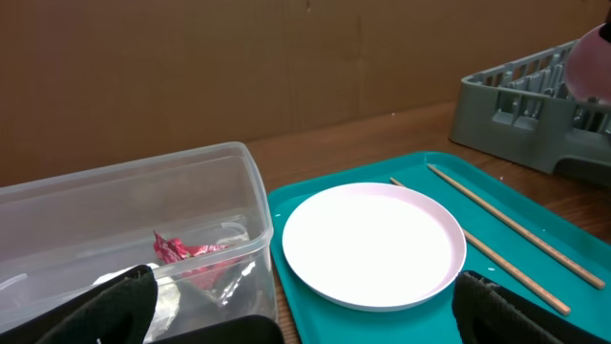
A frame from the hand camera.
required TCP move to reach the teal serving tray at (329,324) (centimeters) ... 2 to the right, 16 down, 11 forward
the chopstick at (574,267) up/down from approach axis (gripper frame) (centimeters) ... 13 down
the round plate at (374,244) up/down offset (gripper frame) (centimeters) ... 15 down
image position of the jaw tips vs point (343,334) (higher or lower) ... higher
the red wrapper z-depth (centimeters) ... 34
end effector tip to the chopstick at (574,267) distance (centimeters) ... 32
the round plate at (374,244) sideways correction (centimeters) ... 8 to the right
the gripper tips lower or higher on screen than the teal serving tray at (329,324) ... higher
